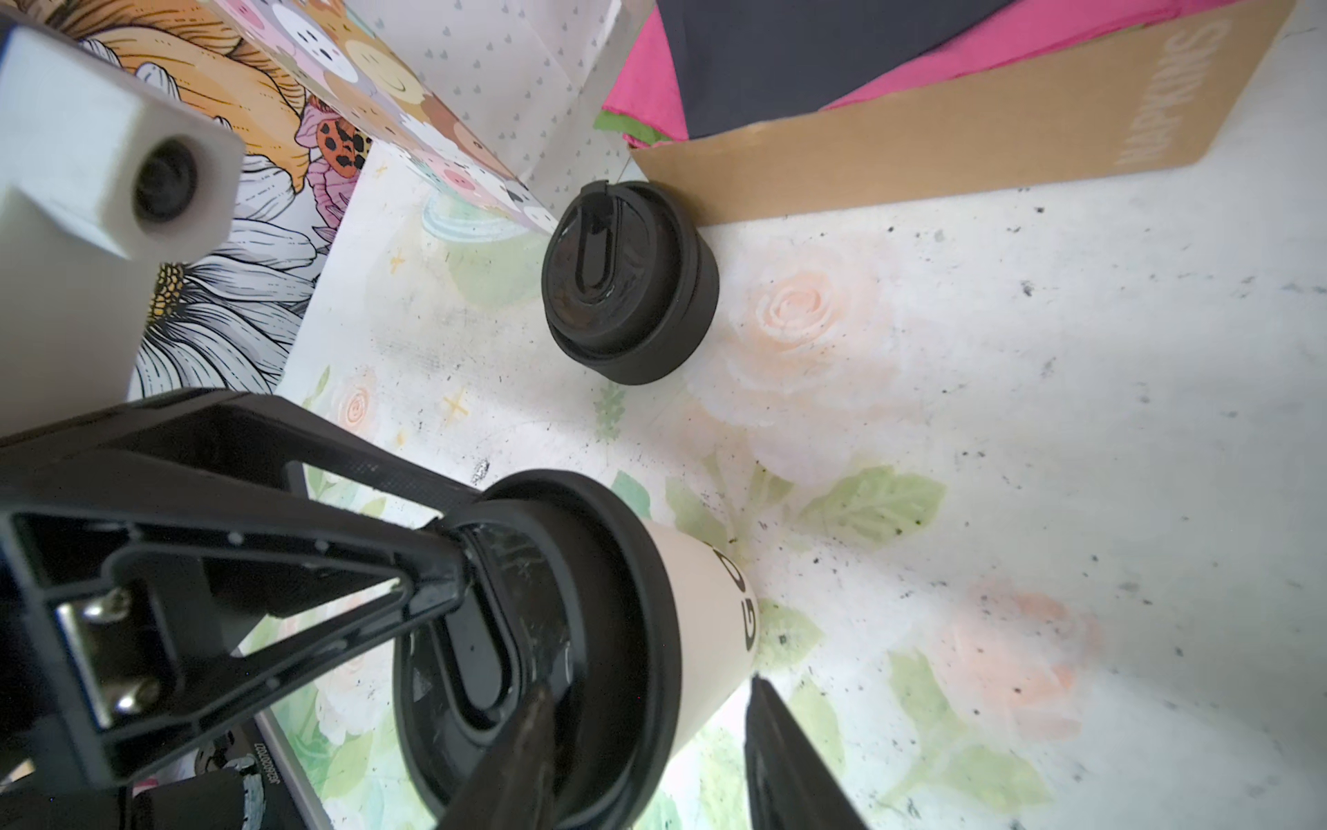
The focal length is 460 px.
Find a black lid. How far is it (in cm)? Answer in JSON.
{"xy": [629, 261], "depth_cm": 21.4}
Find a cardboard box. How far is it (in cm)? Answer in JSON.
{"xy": [1117, 105], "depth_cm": 14.4}
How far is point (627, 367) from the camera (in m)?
0.234
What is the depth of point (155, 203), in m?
0.106
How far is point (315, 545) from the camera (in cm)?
11.4
